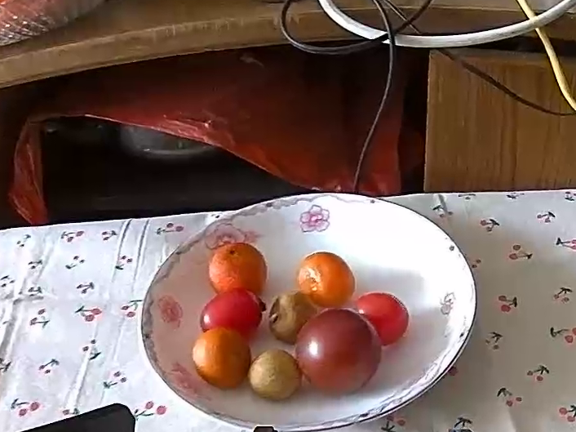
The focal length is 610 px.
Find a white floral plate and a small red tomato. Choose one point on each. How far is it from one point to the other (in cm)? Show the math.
White floral plate: pixel (392, 248), depth ≈ 37.0 cm
Small red tomato: pixel (387, 314), depth ≈ 31.5 cm
Gap in the image plane ≈ 3.9 cm
Depth gap = 37.0 - 31.5 = 5.5 cm
Distance = √(gap in the image plane² + depth gap²) = √(3.9² + 5.5²) = 6.7 cm
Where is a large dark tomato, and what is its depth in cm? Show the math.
Location: (338, 348)
Opposite edges: (311, 318), (365, 383)
Apparent size = √((365 - 311)² + (383 - 318)²) = 85 px
Actual size ≈ 4.1 cm
Depth = focal length · actual size / apparent size = 610 · 4.1 / 85 = 29.4 cm
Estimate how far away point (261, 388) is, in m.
0.294
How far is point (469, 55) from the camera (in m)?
0.371
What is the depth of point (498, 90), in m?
0.390
